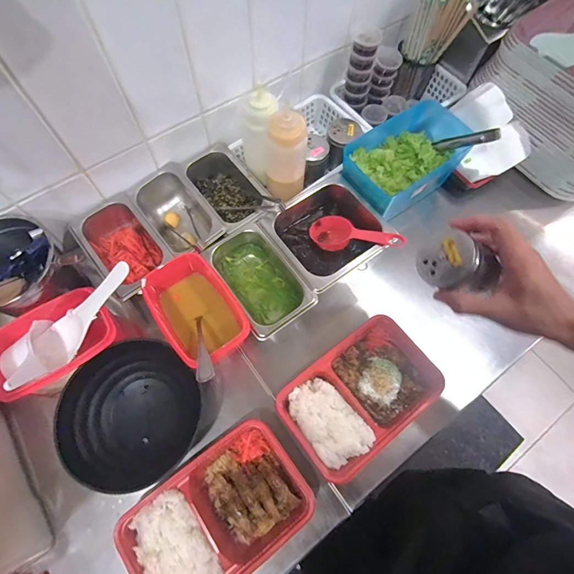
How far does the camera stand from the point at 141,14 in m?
0.405

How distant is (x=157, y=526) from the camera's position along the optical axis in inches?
16.59

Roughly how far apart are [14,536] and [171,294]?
335 millimetres

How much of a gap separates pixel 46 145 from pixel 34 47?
12.5 cm

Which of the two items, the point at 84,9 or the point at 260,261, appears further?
the point at 260,261

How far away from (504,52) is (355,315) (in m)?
0.520

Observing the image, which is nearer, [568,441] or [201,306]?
[201,306]

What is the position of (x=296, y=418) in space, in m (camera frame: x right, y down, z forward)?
(0.013, 0.184, 0.481)

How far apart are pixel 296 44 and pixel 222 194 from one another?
0.274 metres

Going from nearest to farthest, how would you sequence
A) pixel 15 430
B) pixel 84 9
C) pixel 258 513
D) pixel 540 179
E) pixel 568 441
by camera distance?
pixel 84 9 → pixel 258 513 → pixel 15 430 → pixel 540 179 → pixel 568 441

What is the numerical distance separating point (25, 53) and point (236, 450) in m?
0.529

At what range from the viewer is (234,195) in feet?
2.078

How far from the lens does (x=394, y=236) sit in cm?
54.6

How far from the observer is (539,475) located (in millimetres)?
1222

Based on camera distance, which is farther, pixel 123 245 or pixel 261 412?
pixel 123 245

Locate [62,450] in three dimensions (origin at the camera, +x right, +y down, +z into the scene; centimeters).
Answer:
(-27.8, 20.3, 42.8)

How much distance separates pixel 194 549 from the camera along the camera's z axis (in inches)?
16.29

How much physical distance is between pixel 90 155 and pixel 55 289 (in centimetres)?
20.5

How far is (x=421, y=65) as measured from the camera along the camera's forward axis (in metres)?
0.667

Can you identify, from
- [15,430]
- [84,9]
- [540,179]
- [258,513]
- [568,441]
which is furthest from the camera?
[568,441]

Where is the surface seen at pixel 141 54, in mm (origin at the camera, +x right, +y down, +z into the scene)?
(-184, -295, 438)

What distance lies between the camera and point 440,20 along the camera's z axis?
601 millimetres

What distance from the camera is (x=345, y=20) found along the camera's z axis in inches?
24.13
